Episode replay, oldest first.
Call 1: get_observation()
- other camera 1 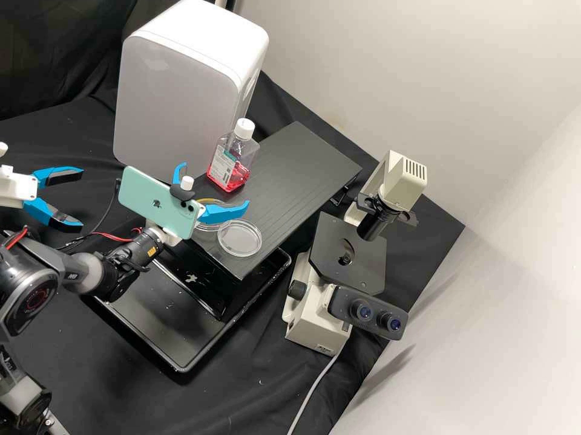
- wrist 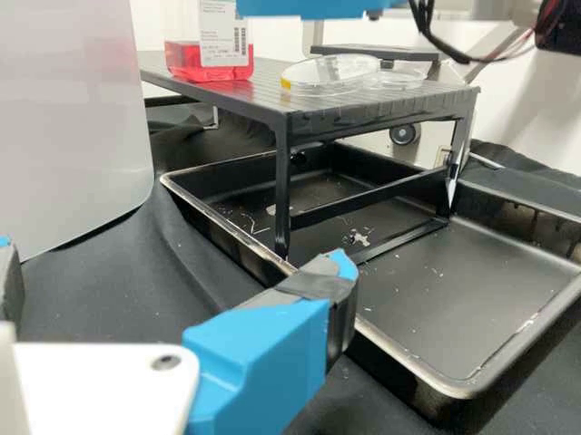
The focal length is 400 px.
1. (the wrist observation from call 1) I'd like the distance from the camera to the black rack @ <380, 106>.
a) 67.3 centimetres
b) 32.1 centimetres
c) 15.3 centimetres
b)
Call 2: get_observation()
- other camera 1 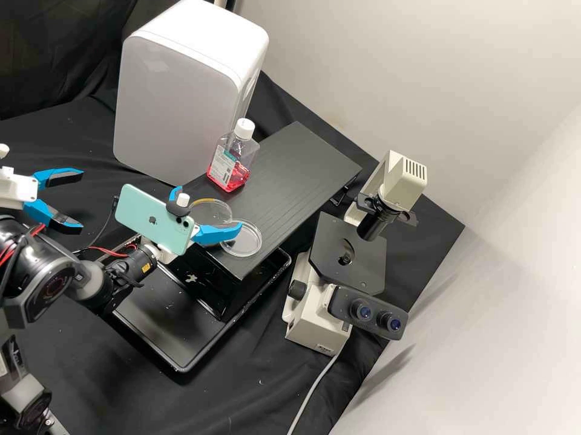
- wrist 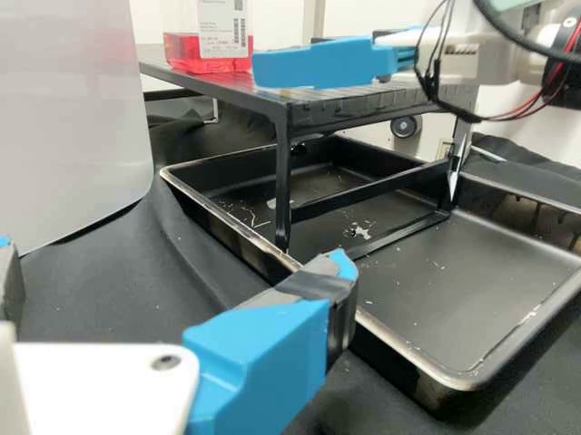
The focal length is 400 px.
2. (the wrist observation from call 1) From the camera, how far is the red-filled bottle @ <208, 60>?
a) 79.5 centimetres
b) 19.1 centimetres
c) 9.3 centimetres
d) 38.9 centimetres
d)
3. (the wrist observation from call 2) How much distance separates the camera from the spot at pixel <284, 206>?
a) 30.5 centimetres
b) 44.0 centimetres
a)
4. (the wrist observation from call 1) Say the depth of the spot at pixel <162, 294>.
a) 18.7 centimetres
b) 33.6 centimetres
b)
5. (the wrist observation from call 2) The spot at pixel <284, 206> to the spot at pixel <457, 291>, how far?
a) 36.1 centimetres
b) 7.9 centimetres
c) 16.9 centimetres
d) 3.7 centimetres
c)
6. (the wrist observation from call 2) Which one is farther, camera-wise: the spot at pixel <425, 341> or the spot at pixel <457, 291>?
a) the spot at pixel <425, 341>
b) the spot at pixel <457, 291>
b)
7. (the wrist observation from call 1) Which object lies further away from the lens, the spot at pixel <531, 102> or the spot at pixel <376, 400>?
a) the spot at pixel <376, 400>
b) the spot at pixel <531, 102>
b)
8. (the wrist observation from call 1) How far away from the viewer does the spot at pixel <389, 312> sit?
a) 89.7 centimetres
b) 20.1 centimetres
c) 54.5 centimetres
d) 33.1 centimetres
d)
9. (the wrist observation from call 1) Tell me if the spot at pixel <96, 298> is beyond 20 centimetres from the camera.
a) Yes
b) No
a)
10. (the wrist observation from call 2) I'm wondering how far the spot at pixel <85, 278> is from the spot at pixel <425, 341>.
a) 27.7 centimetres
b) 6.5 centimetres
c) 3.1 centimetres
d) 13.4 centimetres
a)
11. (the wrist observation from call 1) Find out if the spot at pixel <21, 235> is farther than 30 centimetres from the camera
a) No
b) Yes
b)
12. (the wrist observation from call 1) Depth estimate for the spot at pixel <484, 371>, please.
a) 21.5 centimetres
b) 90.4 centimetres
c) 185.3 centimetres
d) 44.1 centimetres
a)
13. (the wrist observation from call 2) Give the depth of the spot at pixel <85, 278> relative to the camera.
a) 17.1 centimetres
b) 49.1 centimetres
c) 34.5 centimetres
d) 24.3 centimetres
c)
